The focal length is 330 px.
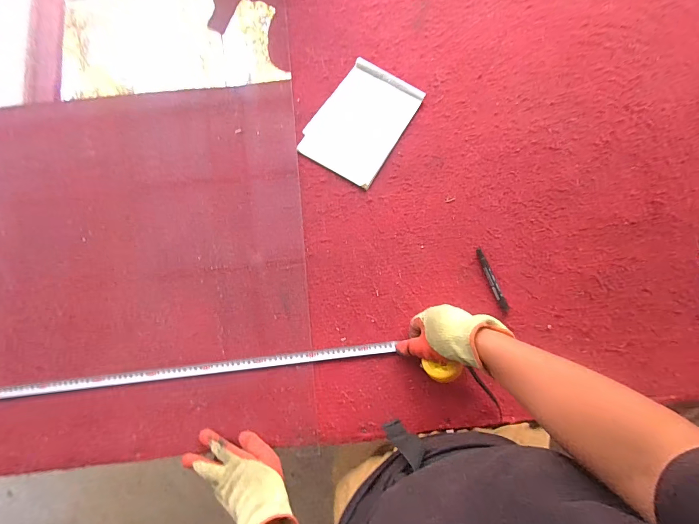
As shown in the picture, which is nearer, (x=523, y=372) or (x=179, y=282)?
(x=523, y=372)

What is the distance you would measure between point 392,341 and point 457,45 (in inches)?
27.84

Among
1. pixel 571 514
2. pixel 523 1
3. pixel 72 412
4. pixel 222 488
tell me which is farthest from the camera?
pixel 523 1

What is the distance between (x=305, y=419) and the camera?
23.93 inches

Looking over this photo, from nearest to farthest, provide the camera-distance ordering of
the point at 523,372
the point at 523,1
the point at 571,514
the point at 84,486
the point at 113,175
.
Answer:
1. the point at 571,514
2. the point at 523,372
3. the point at 113,175
4. the point at 523,1
5. the point at 84,486

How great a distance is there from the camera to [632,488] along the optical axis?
306 mm

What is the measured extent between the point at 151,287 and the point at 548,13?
1098mm

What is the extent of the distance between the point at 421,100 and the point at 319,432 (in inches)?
28.10

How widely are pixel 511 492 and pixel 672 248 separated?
672 mm

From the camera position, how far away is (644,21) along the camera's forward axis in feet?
2.675

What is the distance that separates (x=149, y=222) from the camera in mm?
688

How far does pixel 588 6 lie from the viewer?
0.822 m

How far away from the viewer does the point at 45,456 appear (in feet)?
1.943

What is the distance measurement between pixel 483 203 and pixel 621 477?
50.5 cm

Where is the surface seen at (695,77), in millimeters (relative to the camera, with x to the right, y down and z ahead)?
(786, -419, 758)

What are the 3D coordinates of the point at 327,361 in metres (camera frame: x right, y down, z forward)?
(-0.042, 0.186, 0.627)

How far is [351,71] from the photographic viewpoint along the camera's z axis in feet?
2.516

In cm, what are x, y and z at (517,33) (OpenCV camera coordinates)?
(40.2, -54.6, 79.9)

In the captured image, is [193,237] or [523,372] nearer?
[523,372]

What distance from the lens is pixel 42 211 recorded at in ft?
2.265

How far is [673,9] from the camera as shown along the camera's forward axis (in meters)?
0.812

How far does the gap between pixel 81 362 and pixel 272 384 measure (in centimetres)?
35.1

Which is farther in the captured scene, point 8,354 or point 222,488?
point 8,354
